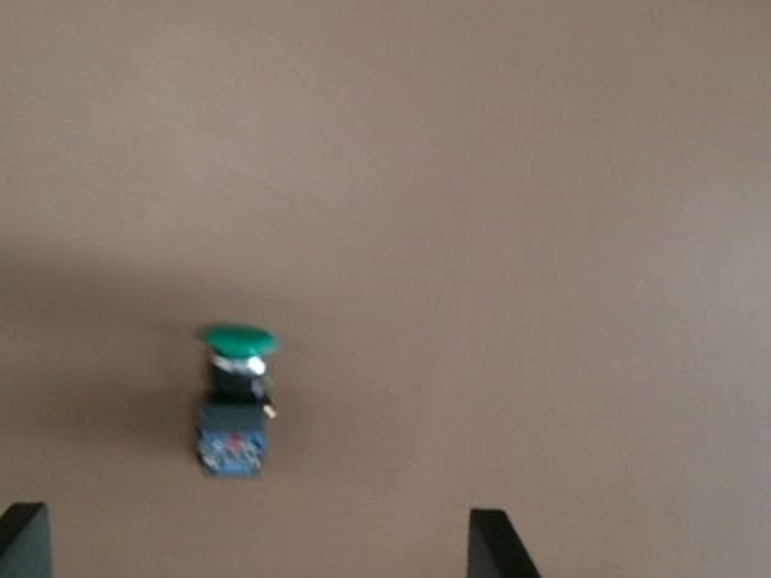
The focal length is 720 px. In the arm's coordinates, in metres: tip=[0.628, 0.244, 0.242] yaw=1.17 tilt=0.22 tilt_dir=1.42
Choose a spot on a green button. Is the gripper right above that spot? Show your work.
Green button: at (237, 342)
Where the gripper would land: (195, 347)
Error right in the image ≈ 0.020 m
Error up in the image ≈ 0.007 m
Image right, in the arm's axes = (cos(yaw), sin(yaw)) = (cos(1.17), sin(1.17)) = (0.390, 0.921)
Image up, in the arm's axes = (-sin(yaw), cos(yaw)) = (-0.921, 0.390)
Move = error right × image right + error up × image up = 0.020 × (0.390, 0.921) + 0.007 × (-0.921, 0.390) = (0.001, 0.021) m
New position = tip + move = (0.628, 0.244) + (0.001, 0.021) = (0.629, 0.265) m
Distance to move = √(0.001² + 0.021²) = 0.021 m
Lined up (within 0.02 m)? 0.021 ≥ 0.02, so no
